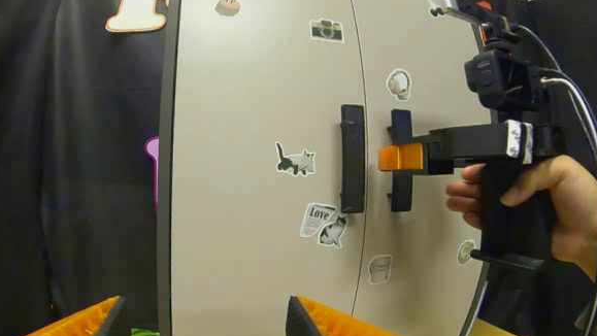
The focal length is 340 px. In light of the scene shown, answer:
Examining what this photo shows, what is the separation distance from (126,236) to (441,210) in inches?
29.16

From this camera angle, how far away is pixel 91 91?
718 mm

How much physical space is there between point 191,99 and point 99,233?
0.611 meters

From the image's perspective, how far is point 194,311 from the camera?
1.251ft

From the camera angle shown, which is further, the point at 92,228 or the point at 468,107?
the point at 92,228

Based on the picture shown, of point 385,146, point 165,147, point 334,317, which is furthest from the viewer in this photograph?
point 385,146

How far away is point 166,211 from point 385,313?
1.208 ft

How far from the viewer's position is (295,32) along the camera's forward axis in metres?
0.414

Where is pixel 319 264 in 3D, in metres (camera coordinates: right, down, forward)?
(0.033, 0.145, 0.426)

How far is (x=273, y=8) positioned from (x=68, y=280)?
912mm

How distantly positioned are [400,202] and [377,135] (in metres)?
0.105

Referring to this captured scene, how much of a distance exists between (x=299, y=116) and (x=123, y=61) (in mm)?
615

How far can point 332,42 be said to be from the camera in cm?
42.9

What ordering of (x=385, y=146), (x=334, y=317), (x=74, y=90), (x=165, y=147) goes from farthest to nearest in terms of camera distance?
(x=74, y=90)
(x=385, y=146)
(x=165, y=147)
(x=334, y=317)

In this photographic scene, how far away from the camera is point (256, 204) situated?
0.398m

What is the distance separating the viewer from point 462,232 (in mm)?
486

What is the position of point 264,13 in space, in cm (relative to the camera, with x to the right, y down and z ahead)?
(-3.5, -23.7, 40.3)

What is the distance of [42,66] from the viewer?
25.20 inches

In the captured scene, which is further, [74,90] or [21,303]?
[74,90]

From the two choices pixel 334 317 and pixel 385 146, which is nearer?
pixel 334 317

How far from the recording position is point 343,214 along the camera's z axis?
431 millimetres

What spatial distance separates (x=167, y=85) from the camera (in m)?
0.362

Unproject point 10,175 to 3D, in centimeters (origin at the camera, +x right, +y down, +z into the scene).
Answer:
(-64.1, 2.7, 53.7)
